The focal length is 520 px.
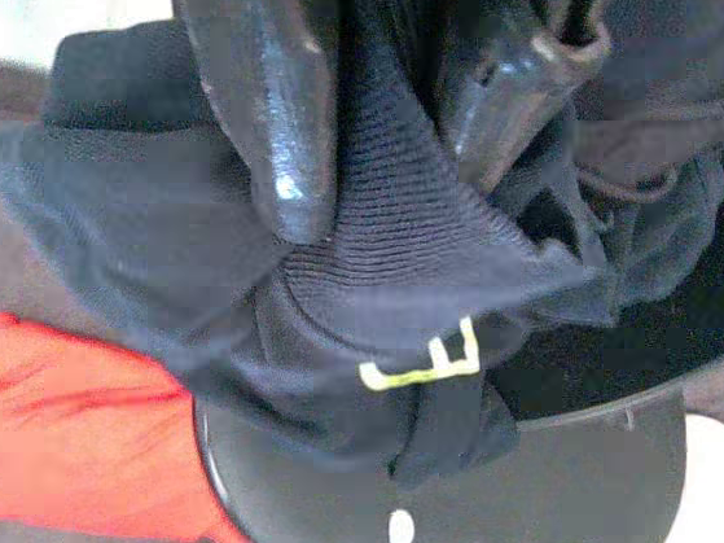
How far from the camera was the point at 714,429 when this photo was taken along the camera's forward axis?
2.391 feet

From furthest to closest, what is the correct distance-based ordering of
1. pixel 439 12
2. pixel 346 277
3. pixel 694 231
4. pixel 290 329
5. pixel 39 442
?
1. pixel 39 442
2. pixel 694 231
3. pixel 290 329
4. pixel 346 277
5. pixel 439 12

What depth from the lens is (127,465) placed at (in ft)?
1.972

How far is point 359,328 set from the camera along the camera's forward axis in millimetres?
105

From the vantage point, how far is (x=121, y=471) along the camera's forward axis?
0.604 metres

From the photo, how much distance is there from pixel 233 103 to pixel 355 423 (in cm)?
23.7

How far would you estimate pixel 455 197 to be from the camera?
0.067m

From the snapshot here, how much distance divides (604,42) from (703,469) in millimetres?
834

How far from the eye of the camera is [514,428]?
318 mm

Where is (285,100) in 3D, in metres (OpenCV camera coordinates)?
(-0.009, -0.019, 0.058)

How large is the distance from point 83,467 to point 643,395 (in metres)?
0.593

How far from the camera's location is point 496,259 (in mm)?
74

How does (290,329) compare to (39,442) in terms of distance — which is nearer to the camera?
(290,329)

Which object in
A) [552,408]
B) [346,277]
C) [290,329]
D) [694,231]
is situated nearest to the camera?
[346,277]

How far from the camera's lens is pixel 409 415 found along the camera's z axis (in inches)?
11.34

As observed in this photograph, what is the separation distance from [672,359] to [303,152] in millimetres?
313

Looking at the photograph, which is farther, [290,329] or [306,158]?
[290,329]

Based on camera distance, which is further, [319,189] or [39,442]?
[39,442]

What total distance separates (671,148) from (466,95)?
6.92 inches

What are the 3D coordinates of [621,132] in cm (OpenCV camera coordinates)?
(9.7, -5.2, 19.3)

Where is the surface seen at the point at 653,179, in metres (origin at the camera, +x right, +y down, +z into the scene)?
(0.120, -0.038, 0.210)

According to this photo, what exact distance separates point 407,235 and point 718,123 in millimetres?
180

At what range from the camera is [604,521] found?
39.2cm
